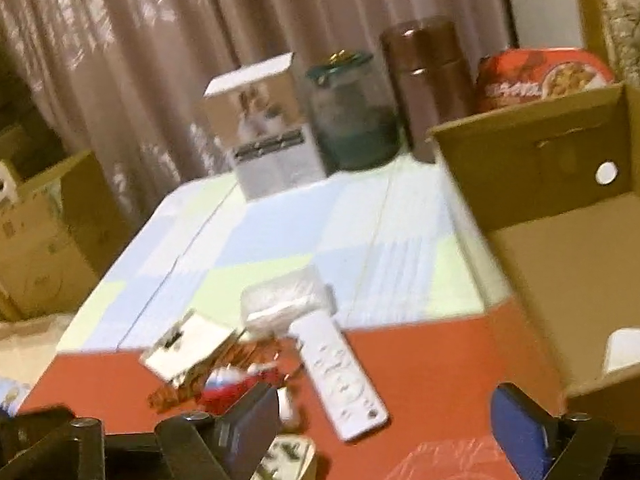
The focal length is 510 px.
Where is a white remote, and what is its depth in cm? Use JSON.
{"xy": [354, 406], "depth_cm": 37.6}
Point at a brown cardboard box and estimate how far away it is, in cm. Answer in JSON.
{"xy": [49, 247], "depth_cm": 116.4}
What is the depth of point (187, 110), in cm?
167.3
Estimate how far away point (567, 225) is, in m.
0.502
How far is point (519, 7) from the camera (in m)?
1.193
